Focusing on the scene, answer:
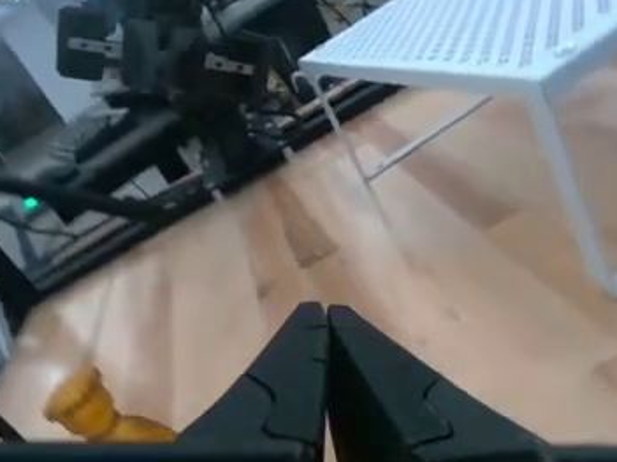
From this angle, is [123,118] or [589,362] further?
[123,118]

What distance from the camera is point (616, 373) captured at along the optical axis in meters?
0.280

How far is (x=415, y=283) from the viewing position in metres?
0.410

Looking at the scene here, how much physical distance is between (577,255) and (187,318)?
0.333 meters

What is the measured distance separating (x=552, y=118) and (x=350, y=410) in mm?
223

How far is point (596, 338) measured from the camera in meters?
0.302

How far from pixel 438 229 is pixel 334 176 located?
0.206m

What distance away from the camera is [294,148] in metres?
0.760

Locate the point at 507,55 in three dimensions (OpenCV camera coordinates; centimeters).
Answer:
(9.9, -8.8, 29.2)

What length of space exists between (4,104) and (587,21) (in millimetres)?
4619

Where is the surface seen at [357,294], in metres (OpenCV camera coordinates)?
(0.036, 0.047, 0.432)

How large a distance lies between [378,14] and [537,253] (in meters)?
0.274

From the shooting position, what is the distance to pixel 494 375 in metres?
0.312

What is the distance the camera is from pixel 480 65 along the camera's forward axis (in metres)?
0.298

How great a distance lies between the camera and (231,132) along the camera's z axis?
745 mm

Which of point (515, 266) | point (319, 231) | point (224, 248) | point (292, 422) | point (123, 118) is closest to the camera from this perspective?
point (292, 422)

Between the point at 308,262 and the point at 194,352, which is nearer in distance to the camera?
the point at 194,352

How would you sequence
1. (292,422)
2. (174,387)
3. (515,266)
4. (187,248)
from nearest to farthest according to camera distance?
(292,422) < (515,266) < (174,387) < (187,248)

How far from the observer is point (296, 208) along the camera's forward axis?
0.614 meters

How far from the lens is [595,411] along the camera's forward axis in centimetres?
26.9

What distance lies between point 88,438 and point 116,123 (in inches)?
35.57

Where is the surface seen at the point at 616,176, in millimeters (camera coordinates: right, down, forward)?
(210, -37, 402)

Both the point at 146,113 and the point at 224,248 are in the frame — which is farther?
the point at 146,113
